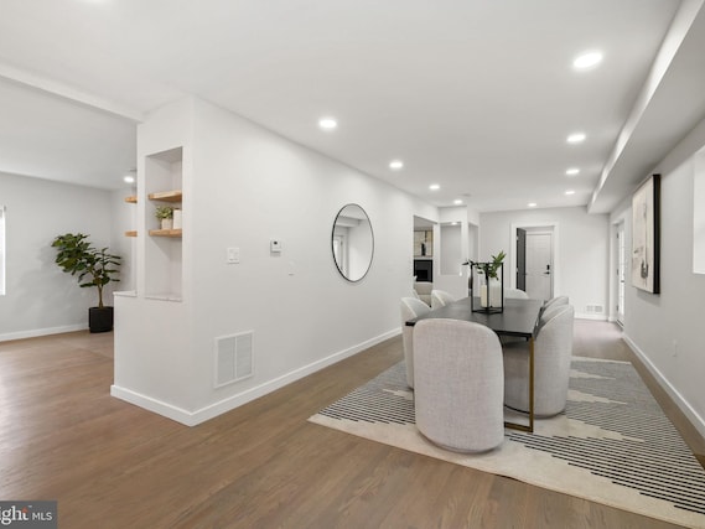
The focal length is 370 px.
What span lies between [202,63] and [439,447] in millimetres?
2808

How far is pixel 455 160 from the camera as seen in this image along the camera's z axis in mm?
4267

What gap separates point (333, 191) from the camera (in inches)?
168

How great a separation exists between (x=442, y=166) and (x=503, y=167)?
2.58 ft

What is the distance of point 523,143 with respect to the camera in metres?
3.61

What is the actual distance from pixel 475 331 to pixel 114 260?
6854 mm

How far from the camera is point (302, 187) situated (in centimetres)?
378

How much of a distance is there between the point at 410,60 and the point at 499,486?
2456mm

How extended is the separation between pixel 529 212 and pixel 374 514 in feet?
25.0

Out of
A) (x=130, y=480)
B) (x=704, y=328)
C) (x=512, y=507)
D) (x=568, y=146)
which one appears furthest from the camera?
(x=568, y=146)

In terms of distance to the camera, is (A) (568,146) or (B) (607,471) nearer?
(B) (607,471)

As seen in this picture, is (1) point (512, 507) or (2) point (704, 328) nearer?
(1) point (512, 507)

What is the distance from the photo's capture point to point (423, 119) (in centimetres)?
308

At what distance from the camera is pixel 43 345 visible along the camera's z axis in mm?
5343

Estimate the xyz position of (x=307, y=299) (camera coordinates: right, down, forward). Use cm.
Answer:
(-46, 36, 384)

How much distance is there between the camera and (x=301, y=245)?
3.76 metres

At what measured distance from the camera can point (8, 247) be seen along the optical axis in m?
5.64

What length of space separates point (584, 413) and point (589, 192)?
4.58 meters

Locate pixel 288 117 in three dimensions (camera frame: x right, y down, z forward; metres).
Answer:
(-0.53, -1.22, 3.06)

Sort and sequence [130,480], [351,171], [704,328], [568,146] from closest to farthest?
[130,480] < [704,328] < [568,146] < [351,171]

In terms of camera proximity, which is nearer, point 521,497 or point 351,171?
point 521,497

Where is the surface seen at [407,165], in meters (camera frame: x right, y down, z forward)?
(0.68, -1.23, 4.49)

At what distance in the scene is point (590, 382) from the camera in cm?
344
